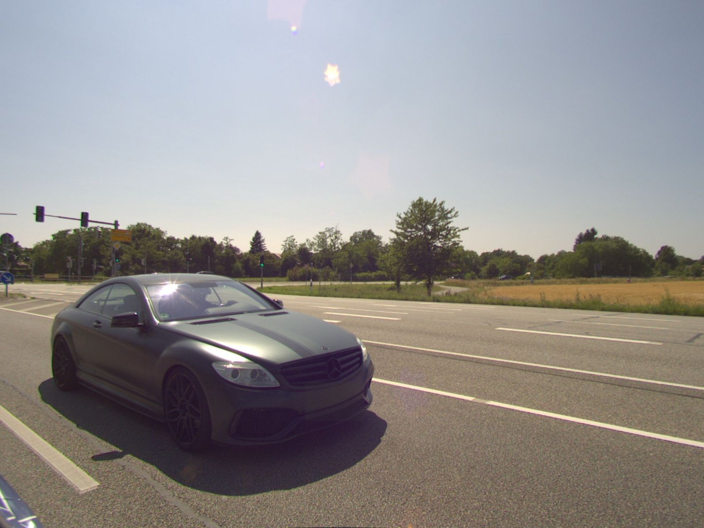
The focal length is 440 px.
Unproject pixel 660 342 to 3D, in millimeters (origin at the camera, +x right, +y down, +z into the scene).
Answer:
(5542, 1367, 8048)

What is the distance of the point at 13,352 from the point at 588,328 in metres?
11.7

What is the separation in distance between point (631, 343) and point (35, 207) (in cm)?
4479

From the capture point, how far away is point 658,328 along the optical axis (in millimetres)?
10592

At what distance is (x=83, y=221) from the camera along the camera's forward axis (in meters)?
41.0

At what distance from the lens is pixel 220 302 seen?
20.2 feet

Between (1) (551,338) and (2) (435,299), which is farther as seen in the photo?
(2) (435,299)

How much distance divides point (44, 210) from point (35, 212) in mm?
729

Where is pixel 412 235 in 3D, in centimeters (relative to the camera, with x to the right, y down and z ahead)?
(490, -224, 3551)

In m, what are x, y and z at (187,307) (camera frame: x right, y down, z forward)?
(-2.09, 0.53, 5.53)

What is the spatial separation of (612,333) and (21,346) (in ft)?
39.5

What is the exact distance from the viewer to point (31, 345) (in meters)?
8.69

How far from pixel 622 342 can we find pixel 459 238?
87.7 ft

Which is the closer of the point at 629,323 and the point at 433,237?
the point at 629,323

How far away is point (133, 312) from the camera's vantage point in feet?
20.1

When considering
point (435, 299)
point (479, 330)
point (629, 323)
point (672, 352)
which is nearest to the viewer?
point (672, 352)

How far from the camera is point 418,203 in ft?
107

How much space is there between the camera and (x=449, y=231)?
32387 millimetres

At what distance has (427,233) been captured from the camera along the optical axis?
32.4m

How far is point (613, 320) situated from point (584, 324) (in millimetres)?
1826

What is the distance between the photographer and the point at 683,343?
7901 millimetres

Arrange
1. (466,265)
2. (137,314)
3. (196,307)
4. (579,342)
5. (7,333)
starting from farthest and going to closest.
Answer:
(466,265) > (7,333) > (579,342) > (137,314) > (196,307)

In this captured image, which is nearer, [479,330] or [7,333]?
[479,330]
